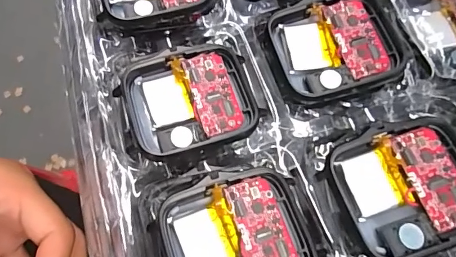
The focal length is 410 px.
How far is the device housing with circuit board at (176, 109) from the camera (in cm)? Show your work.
Opposite edges: (126, 116), (248, 85)
Real size: about 4.5 cm
Size in pixels = sqrt((248 - 126)^2 + (116 - 85)^2) = 126 px
Distance from the camera = focal length * real size / size in pixels = 410 * 4.5 / 126 = 14.6 cm
